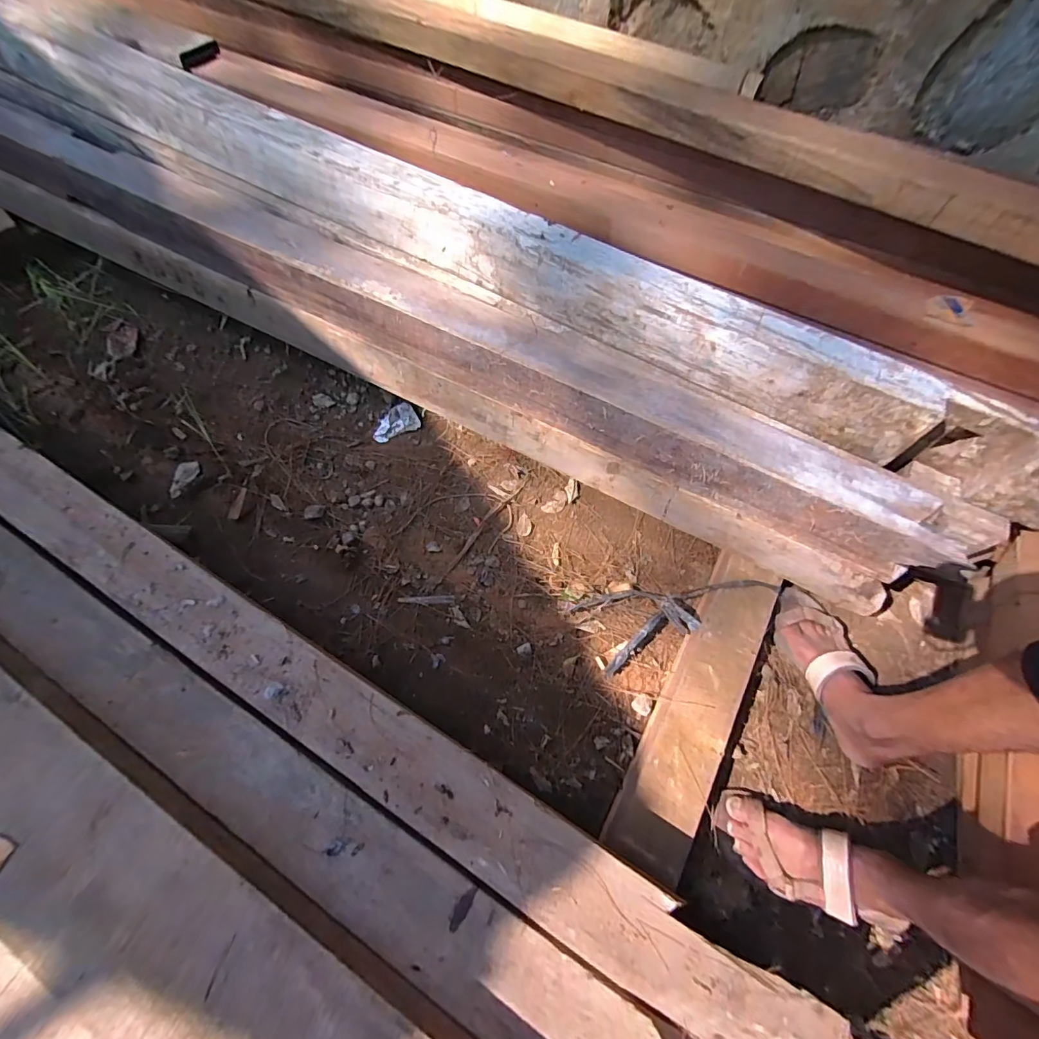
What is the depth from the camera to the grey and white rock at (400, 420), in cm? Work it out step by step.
Opposite edges: (372, 436), (420, 417)
True span across the line of sight: about 10.8 cm
Apparent span = sqrt((420 - 372)^2 + (436 - 417)^2) = 52 px
Focal length: about 460 px
Depth = focal length * true span / apparent span = 460 * 10.8 / 52 = 95.5 cm
